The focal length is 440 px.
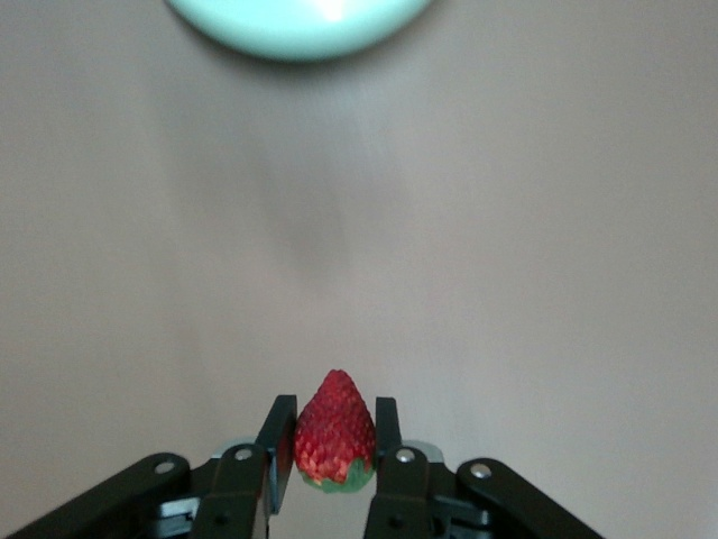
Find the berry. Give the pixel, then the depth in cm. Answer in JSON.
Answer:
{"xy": [334, 432], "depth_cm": 13.3}

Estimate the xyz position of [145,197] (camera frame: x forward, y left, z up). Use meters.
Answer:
(0.273, 0.137, 0.049)

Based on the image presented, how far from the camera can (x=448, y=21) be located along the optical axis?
10.19 inches

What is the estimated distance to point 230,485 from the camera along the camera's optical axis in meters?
0.100

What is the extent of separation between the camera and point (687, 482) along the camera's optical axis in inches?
10.84

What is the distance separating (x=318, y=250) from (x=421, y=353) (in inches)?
3.60

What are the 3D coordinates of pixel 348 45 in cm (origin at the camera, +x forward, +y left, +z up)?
(24.5, 0.8, 12.9)

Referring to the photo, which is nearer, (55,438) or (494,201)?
(494,201)

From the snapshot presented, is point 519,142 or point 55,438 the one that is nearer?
point 519,142

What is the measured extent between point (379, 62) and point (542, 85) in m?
0.099

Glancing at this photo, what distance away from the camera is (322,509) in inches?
11.22

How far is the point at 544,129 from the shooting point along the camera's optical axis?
262 mm

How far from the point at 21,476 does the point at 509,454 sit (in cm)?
32.3

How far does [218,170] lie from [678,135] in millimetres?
281

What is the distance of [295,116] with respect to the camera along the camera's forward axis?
26.6 centimetres

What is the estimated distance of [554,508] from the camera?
97 mm

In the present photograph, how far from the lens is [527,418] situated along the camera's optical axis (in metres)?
0.276

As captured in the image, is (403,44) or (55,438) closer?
(403,44)
